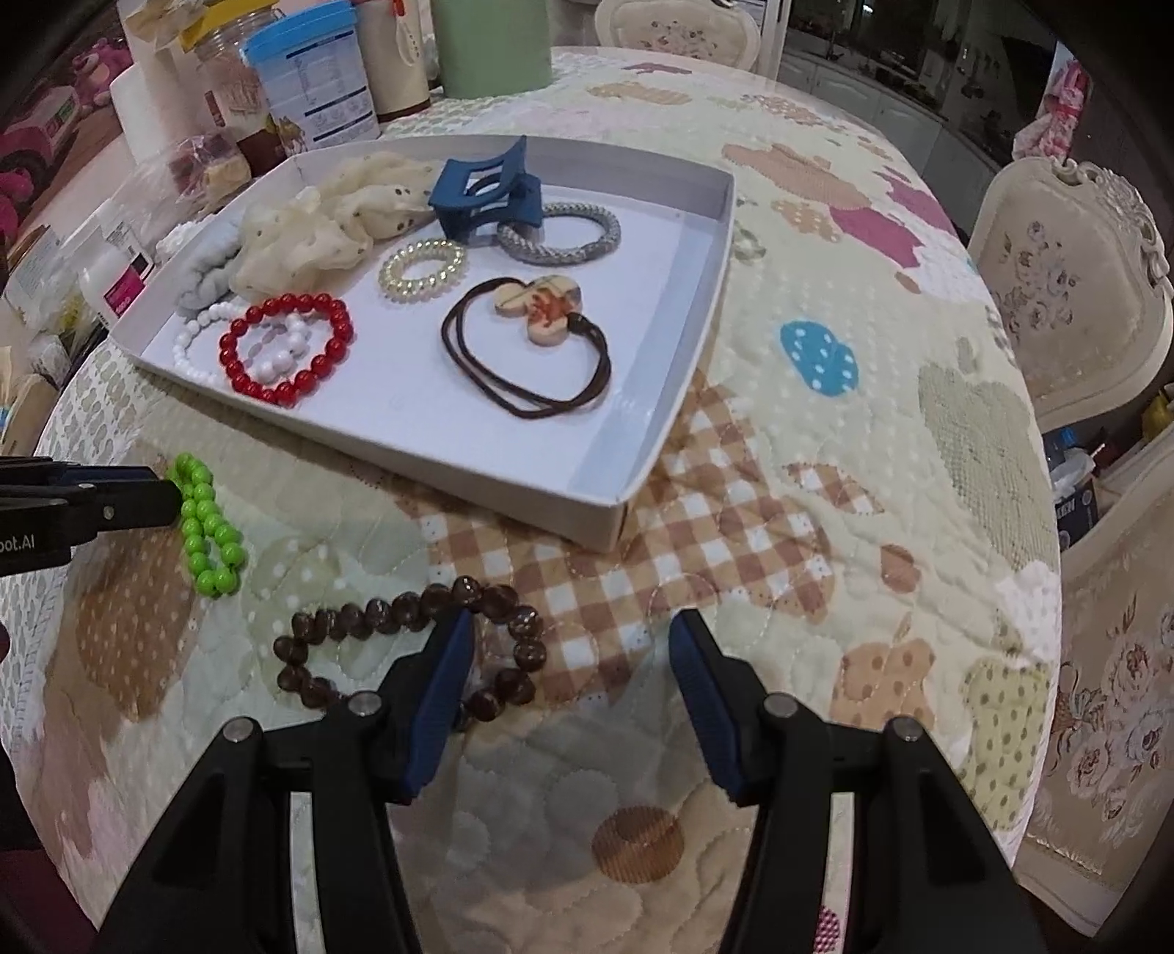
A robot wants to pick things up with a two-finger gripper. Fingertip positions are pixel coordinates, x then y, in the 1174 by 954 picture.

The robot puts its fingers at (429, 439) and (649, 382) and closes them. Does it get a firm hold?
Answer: No

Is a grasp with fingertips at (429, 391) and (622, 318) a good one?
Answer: Yes

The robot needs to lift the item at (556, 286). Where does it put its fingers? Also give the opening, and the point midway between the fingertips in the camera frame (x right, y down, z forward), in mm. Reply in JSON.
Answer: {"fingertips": [[424, 372], [617, 321]], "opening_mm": 78, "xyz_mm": [-17, -60, 163]}

